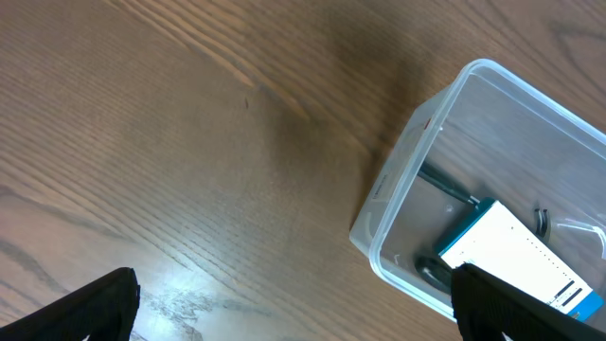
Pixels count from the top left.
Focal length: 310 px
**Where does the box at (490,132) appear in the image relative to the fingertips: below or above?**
above

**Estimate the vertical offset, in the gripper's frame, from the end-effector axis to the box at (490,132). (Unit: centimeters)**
down 3.9

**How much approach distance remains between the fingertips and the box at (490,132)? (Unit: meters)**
0.256

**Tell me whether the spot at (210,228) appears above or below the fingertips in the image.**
above

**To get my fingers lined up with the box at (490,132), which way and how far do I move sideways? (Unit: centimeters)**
right 20.7

